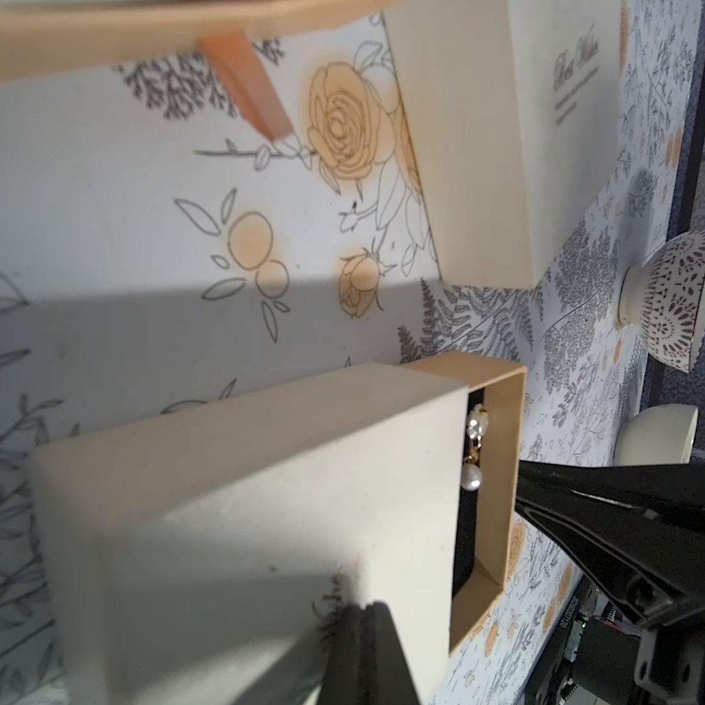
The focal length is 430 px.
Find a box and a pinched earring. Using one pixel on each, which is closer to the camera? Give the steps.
Box: pixel (507, 70), depth: about 10.8 cm
Pinched earring: pixel (477, 420), depth: about 15.4 cm
Compare the depths: 10.8 < 15.4
Closer to the camera: box
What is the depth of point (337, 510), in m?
0.08
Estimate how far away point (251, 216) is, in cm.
9.9
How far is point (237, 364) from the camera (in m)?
0.10
